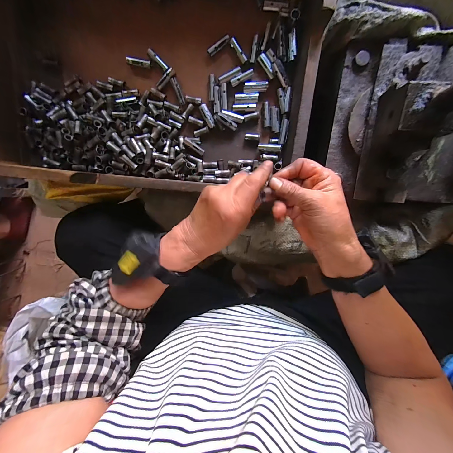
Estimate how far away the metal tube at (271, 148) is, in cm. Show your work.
Edge pixels: (257, 147), (281, 148)
Physical size ≈ 3.9 cm
Size in pixels = sqrt((281 - 257)^2 + (148 - 147)^2) = 24 px
Focal length ≈ 210 px
Depth = focal length * physical size / size in pixels = 210 * 3.9 / 24 = 34.1 cm
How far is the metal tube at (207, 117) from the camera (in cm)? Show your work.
Edge pixels: (201, 103), (213, 128)
Physical size ≈ 4.3 cm
Size in pixels = sqrt((213 - 201)^2 + (128 - 103)^2) = 28 px
Depth = focal length * physical size / size in pixels = 210 * 4.3 / 28 = 32.2 cm
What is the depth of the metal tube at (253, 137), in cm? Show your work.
Edge pixels: (244, 136), (260, 137)
Physical size ≈ 2.6 cm
Size in pixels = sqrt((260 - 244)^2 + (137 - 136)^2) = 16 px
Depth = focal length * physical size / size in pixels = 210 * 2.6 / 16 = 34.1 cm
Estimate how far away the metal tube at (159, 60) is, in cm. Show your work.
Edge pixels: (147, 50), (167, 70)
Physical size ≈ 4.3 cm
Size in pixels = sqrt((167 - 147)^2 + (70 - 50)^2) = 28 px
Depth = focal length * physical size / size in pixels = 210 * 4.3 / 28 = 32.2 cm
